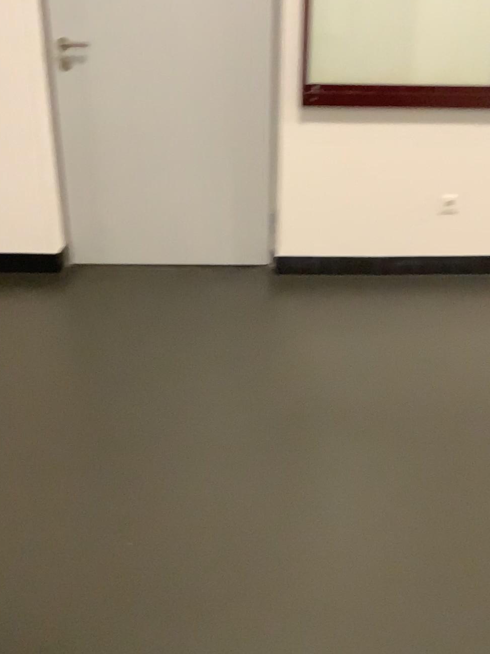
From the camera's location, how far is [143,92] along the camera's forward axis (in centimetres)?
364

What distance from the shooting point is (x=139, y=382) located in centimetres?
292

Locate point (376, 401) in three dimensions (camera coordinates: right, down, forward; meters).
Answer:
(0.46, 0.26, 2.79)

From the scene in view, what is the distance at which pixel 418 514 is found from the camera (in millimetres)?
2219

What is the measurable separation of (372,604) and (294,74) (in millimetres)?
2392

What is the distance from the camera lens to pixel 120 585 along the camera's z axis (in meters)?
1.97

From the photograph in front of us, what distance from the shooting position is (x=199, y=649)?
5.84ft

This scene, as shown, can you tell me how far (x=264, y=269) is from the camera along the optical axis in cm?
393

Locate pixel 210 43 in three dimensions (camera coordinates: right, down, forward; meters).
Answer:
(-0.15, -1.25, 3.56)

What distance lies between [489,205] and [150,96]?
5.45 feet

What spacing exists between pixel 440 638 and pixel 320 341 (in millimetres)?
1579

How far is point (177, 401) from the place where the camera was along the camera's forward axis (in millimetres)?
2793

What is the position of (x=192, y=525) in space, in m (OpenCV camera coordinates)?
(-0.14, 0.54, 2.18)

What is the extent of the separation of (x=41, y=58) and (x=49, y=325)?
117 centimetres

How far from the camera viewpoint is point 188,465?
2439mm

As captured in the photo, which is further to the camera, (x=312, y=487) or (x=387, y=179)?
(x=387, y=179)

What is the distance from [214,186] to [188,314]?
0.72 metres

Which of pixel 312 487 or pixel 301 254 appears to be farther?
pixel 301 254

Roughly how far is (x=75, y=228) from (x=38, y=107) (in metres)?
0.59

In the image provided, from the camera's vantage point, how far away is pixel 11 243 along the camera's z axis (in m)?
3.81
